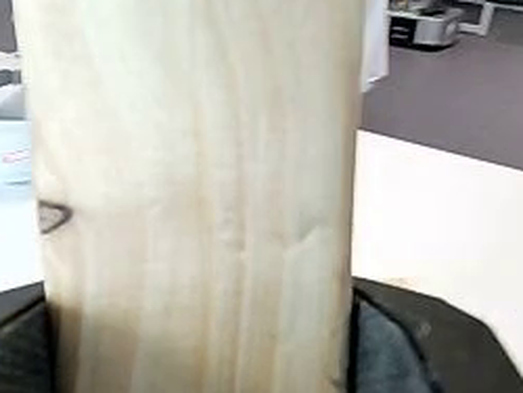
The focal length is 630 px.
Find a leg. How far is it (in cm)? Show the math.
Position in the image: (195, 166)
Edges: (38, 209), (352, 209)
Span in the image = 352 - 38 = 314 px
Physical span ≈ 4.1 cm
Depth = focal length × physical span / span in the image = 630 × 4.1 / 314 = 8.2 cm
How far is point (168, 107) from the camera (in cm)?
7.9
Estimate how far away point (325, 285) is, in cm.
8.3
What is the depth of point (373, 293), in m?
0.085
